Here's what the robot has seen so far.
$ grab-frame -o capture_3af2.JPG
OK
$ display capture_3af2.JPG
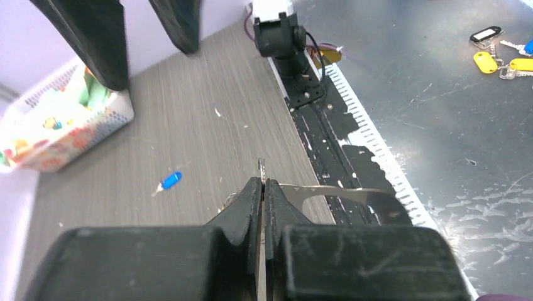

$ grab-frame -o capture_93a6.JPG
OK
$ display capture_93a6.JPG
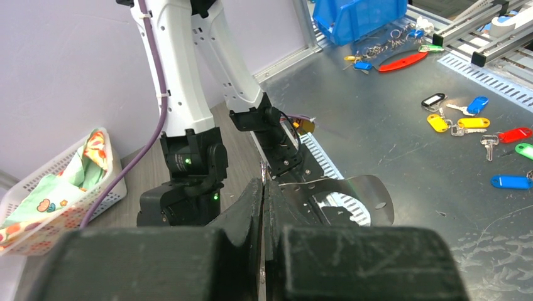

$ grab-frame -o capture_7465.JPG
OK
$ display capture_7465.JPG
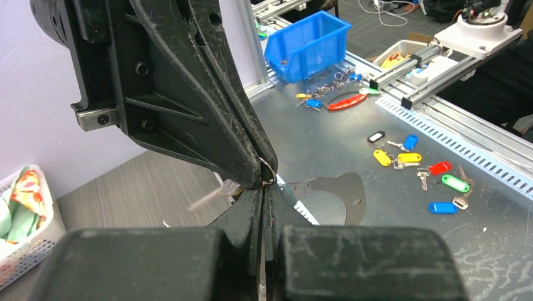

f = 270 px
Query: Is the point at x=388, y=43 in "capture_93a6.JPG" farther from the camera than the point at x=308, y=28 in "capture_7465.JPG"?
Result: no
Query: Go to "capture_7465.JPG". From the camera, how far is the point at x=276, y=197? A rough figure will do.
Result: about 11 cm
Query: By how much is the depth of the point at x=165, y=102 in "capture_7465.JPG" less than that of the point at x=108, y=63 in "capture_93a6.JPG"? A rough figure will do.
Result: 58 cm
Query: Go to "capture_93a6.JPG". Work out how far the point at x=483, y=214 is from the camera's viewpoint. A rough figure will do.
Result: about 40 cm
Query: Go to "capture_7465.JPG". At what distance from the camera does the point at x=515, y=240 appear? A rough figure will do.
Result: about 45 cm
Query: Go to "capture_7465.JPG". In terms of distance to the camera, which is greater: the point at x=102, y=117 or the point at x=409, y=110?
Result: the point at x=409, y=110
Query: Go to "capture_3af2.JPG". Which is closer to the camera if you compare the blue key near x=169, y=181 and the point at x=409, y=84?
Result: the point at x=409, y=84
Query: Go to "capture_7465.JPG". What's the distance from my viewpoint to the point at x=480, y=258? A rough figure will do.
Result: about 45 cm
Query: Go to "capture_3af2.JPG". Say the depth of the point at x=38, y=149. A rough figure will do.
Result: about 62 cm
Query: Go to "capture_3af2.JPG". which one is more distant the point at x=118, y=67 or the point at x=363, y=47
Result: the point at x=363, y=47
